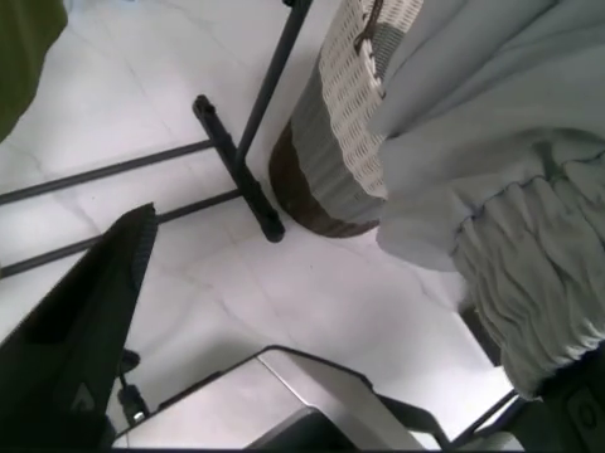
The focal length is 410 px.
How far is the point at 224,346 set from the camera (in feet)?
2.56

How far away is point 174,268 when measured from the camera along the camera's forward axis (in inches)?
32.13

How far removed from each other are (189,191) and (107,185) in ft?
0.56

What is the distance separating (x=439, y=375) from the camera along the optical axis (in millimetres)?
928

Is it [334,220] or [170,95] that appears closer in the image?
[334,220]

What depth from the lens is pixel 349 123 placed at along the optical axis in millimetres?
631

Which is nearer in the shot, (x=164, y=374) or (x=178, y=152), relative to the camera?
(x=164, y=374)

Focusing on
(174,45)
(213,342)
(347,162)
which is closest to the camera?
(347,162)

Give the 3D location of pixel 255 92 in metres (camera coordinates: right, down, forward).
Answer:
(-0.127, -0.363, 1.106)

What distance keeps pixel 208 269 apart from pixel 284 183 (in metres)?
0.25

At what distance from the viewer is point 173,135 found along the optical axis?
3.129 feet

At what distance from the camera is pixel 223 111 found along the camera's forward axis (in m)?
1.04

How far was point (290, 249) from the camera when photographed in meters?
0.93

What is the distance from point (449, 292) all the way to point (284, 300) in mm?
433

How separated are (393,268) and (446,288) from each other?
148mm

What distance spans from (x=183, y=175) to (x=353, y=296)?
0.47m

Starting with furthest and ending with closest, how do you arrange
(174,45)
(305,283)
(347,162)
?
(174,45) > (305,283) > (347,162)

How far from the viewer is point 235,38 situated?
1168mm

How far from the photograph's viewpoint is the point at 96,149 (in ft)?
2.84

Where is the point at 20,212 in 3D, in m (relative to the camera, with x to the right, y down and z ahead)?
(-0.538, -0.028, 0.752)

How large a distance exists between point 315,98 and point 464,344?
673 millimetres

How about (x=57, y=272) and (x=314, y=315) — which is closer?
(x=57, y=272)

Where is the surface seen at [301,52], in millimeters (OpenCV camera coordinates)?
(-1, -534, 1257)
